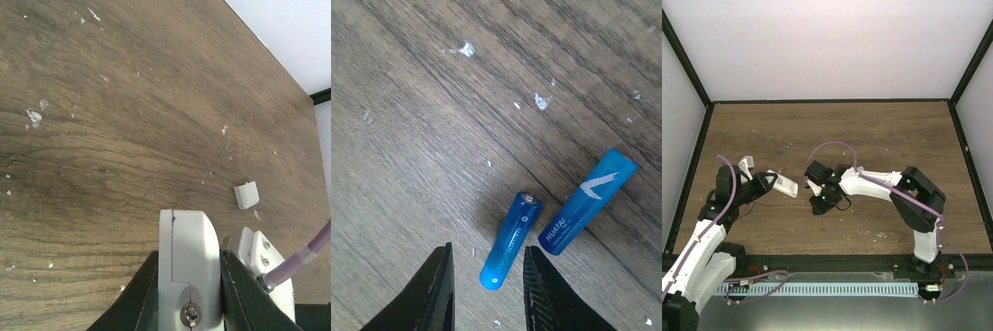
### Depth comparison between the remote control seen at <188, 262> and the spot at <107, 159>: which is farther?
the spot at <107, 159>

### Which is at less depth: the spot at <96, 261> or the spot at <113, 79>?
the spot at <96, 261>

### What's the front-to-back distance from the spot at <224, 37> to the spot at <300, 145>, relative to the camera? (in centimetres) Round it.
17 cm

### I need the actual distance from the spot at <107, 159> to the remote control seen at <188, 262>, not the on-screen one. (in centimetres) Round it.
20 cm

### If I'm looking through this camera, how far away is the spot at <3, 51>? (in centimetres) Round it.
22 cm

### In the actual world, the spot at <224, 37> is how far from the spot at <3, 51>? (in centimetres) Round it.
39 cm

### Looking at this photo, what's the depth of the spot at <285, 57>? (in centimetres) Round it.
71 cm

